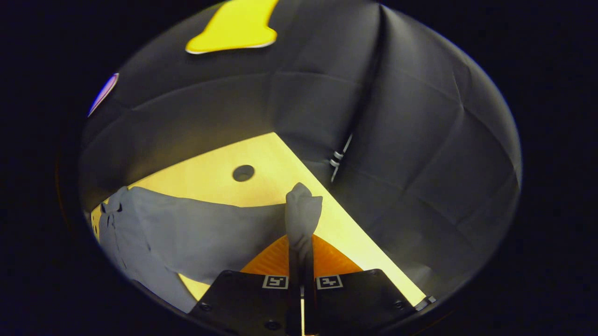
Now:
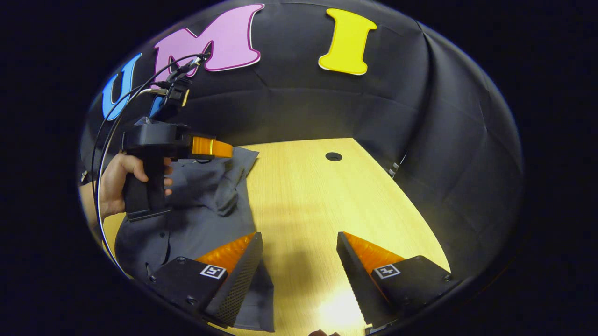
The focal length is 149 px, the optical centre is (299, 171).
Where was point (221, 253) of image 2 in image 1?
moved
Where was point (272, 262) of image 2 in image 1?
out of view
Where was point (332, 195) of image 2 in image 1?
hidden
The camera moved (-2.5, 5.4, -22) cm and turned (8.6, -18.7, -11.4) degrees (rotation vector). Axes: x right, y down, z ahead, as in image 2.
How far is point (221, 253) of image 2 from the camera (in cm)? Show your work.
Same point in image 1: it moved, so can't triangulate
Depth ≈ 9.0 cm
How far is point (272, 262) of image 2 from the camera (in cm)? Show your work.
Same point in image 1: out of view, so can't triangulate
Depth ≈ 20.1 cm
